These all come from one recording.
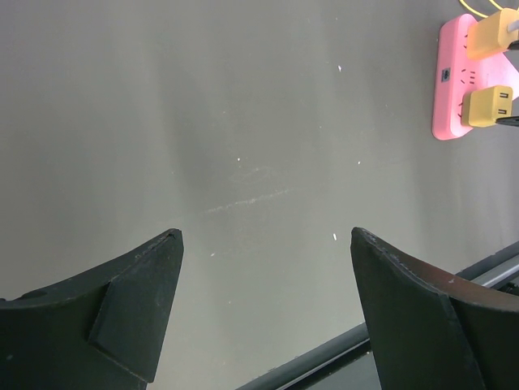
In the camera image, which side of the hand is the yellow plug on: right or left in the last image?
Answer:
right
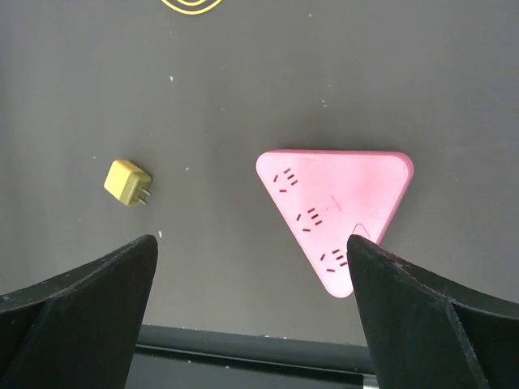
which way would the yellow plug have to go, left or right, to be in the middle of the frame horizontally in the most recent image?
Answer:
right
